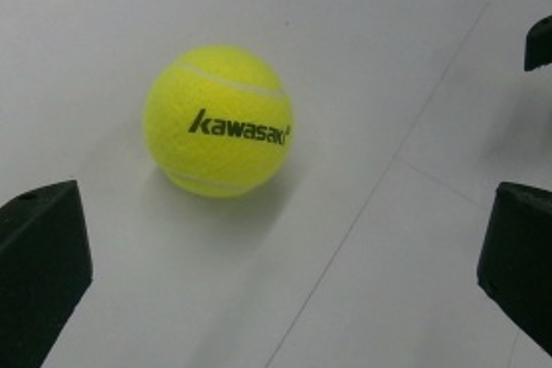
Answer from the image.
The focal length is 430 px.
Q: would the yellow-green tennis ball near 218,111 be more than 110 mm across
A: No.
